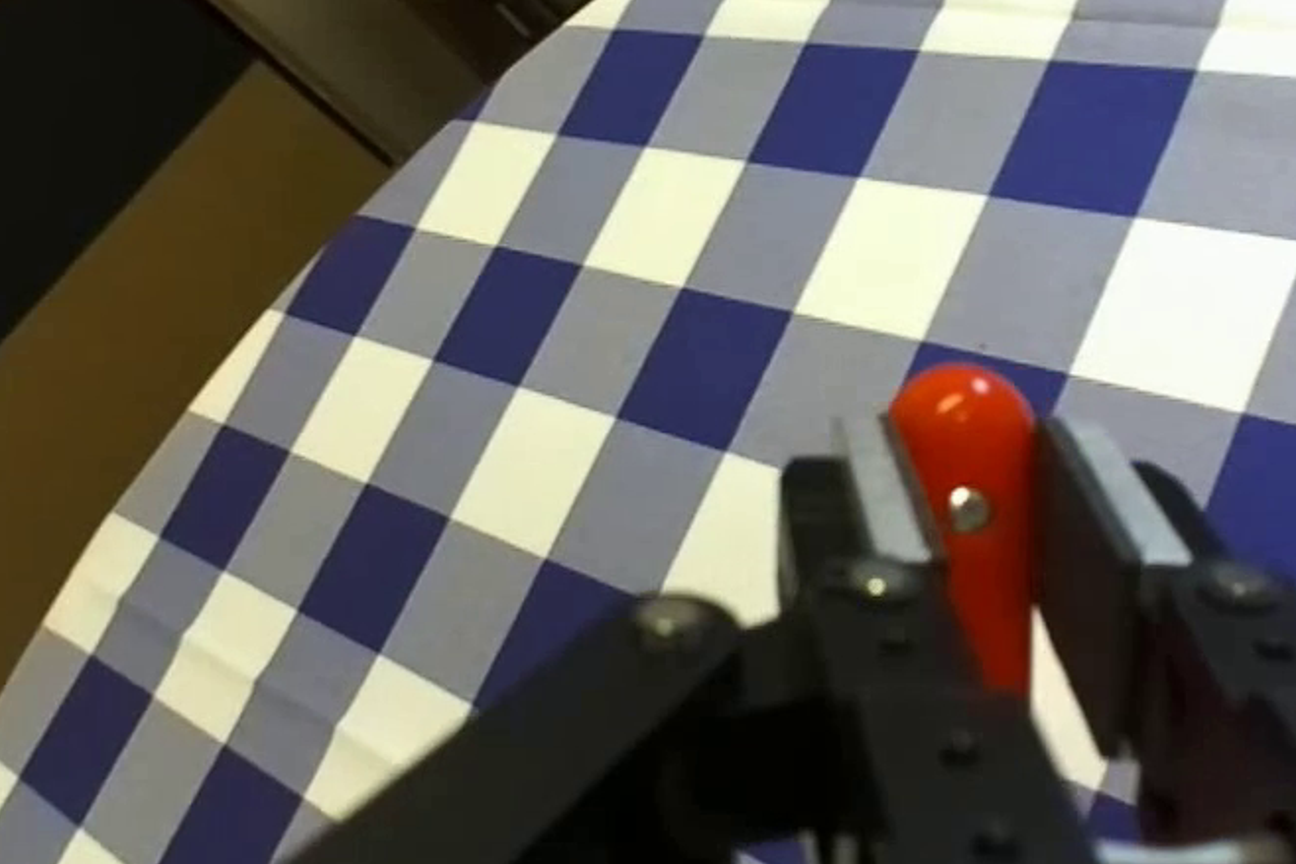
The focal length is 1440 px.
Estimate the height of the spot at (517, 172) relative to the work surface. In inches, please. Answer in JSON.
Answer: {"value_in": 0.0}
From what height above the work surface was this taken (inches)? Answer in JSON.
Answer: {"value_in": 11.9}
